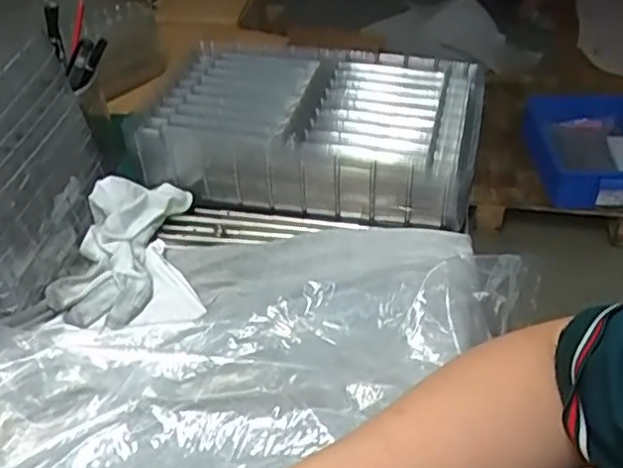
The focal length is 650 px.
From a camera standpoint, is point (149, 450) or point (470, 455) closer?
point (470, 455)

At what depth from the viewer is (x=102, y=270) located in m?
0.489

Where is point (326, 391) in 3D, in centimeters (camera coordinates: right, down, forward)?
(0.9, 9.7, 39.8)

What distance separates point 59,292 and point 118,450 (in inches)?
5.18

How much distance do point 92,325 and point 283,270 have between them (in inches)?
5.54

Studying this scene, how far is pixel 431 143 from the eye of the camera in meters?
0.523

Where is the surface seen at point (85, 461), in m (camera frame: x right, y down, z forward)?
(-0.133, 0.134, 0.381)

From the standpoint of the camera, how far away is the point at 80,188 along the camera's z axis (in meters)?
0.511

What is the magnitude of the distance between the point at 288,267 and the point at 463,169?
0.507 feet

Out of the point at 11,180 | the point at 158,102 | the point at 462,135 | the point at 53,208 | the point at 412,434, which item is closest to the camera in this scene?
the point at 412,434

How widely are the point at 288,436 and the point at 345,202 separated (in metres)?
0.219

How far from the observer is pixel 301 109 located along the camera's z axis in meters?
0.559

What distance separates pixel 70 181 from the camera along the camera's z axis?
0.495 metres

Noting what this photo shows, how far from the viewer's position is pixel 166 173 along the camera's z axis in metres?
0.556

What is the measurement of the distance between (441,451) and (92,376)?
0.221m

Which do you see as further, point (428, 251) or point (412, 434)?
point (428, 251)

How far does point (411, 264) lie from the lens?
1.567 feet

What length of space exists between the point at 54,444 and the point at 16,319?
0.312 feet

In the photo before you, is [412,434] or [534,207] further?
[534,207]

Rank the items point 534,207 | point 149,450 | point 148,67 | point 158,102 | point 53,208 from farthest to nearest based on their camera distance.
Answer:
point 534,207
point 148,67
point 158,102
point 53,208
point 149,450

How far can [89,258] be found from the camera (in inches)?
19.85

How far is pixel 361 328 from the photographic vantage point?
0.434 metres

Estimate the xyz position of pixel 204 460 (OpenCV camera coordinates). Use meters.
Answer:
(-0.062, 0.132, 0.377)
